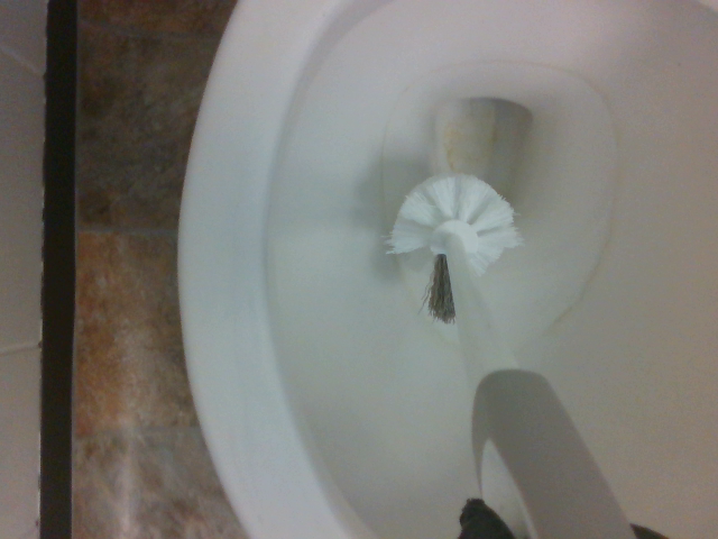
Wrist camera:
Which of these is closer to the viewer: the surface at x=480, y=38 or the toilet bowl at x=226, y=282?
the toilet bowl at x=226, y=282
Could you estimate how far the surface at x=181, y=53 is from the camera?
67.2 centimeters
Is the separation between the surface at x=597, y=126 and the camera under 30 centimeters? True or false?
false
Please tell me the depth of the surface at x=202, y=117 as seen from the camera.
29.4 centimeters
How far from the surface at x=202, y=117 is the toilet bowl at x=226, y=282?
7.2 centimeters
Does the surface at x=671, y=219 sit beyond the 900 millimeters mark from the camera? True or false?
false
